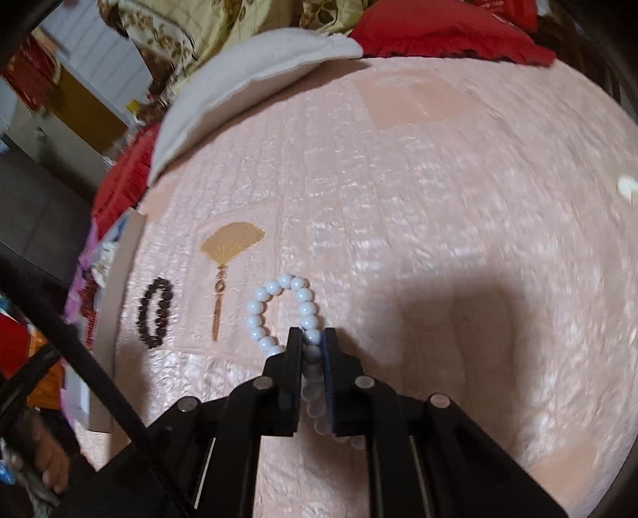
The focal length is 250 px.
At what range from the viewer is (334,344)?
101mm

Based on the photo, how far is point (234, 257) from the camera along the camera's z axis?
18.6 cm

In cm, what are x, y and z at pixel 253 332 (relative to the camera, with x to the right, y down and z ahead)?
(-3.3, 3.7, 14.5)

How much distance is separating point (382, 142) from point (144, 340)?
28.8 cm

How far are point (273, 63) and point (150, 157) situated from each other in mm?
314

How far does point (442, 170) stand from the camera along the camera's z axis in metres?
0.136

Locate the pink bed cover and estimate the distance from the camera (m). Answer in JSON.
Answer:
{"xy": [398, 179], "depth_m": 0.148}

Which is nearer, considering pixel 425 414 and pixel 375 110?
pixel 425 414

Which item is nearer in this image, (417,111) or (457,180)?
(457,180)

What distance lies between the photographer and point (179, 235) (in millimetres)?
246

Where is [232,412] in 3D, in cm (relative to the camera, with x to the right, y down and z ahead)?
(-2.3, 4.2, 6.2)

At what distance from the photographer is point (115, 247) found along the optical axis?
293 millimetres

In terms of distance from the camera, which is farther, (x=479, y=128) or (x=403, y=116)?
(x=403, y=116)

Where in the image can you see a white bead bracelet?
[275,288]

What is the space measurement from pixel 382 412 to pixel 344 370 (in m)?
0.025

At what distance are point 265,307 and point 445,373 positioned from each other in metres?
0.111

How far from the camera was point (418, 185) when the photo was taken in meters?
0.139

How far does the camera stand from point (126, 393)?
186 millimetres

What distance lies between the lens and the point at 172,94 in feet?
2.015
